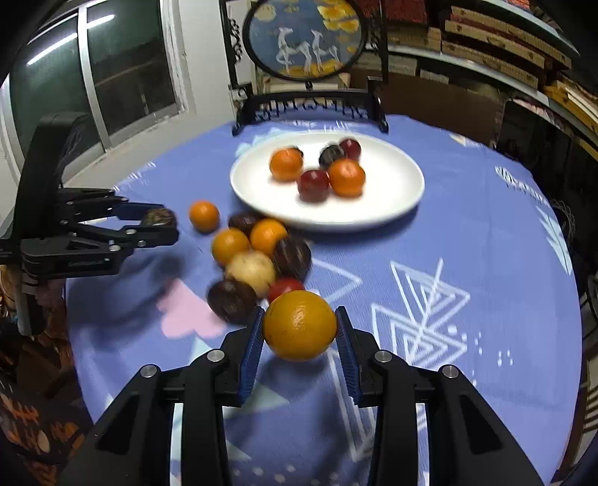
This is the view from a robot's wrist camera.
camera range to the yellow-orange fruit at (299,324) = 9.8 centimetres.
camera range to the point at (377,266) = 20.8 centimetres.
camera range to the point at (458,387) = 5.2 centimetres.
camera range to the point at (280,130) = 49.3 centimetres.
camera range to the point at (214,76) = 108.2 centimetres.
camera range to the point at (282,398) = 13.4 centimetres.
